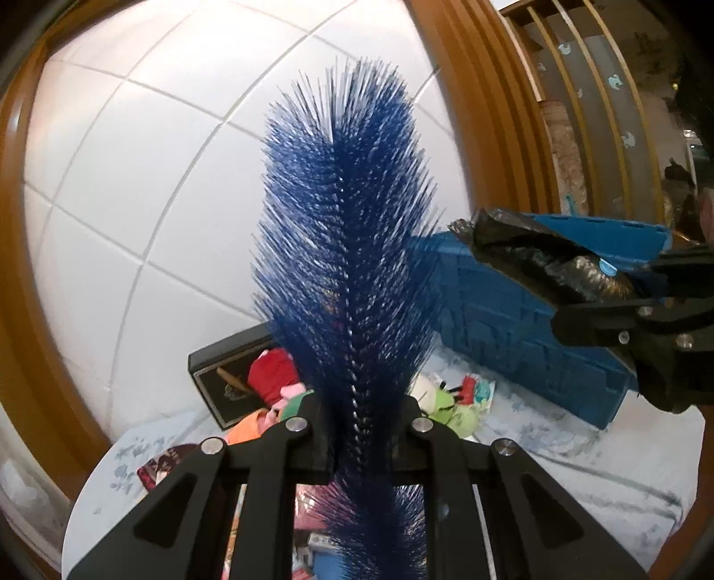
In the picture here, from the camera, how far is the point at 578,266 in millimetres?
95

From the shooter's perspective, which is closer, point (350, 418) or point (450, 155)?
point (350, 418)

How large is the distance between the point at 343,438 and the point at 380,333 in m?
0.04

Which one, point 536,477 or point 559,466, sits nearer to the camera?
point 536,477

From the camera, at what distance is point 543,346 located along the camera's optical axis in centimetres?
35.0

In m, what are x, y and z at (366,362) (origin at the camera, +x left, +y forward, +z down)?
(-0.003, 0.083, 0.019)

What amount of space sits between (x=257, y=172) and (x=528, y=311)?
680mm

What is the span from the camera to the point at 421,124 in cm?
75.8

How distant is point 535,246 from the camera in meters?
0.11

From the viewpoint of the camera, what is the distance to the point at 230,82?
51.8 centimetres

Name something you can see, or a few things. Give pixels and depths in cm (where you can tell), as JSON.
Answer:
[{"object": "blue bristle brush", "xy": [348, 250]}, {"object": "table", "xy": [558, 451], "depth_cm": 30.5}]

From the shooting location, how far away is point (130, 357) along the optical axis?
1.896 ft

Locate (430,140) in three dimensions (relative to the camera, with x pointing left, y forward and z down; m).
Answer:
(-0.251, 0.783, -0.541)

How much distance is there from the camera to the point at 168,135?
0.50 meters

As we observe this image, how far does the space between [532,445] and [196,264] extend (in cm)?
82.9

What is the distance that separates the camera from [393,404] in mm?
85

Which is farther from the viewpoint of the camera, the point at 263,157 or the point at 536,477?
the point at 263,157

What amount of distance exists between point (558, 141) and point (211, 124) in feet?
4.68
